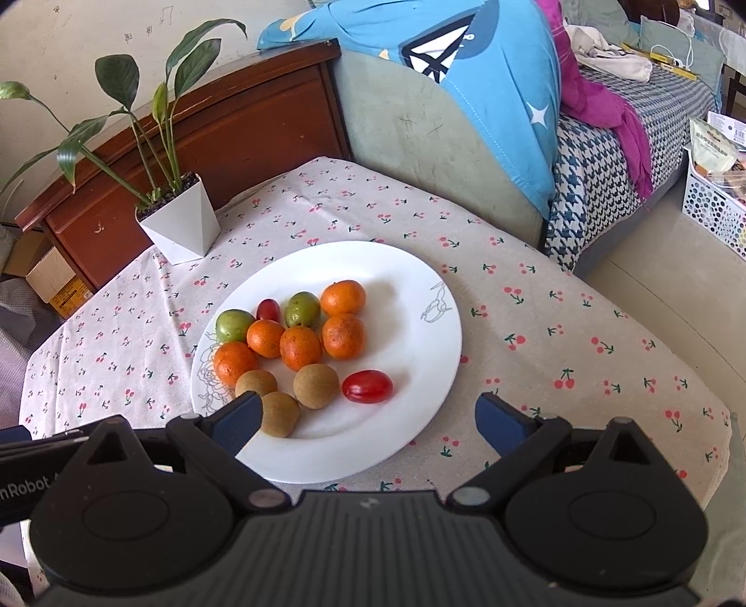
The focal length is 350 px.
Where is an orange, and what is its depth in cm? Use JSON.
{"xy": [343, 334], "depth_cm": 22.0}
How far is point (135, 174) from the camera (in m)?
0.343
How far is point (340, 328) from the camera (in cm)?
22.1
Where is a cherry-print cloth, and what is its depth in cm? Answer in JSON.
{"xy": [545, 342], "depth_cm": 21.7}
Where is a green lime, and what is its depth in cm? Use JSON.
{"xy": [231, 325], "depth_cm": 24.5}
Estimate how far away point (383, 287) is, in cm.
27.0
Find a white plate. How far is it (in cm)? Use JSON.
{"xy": [410, 314], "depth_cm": 24.6}
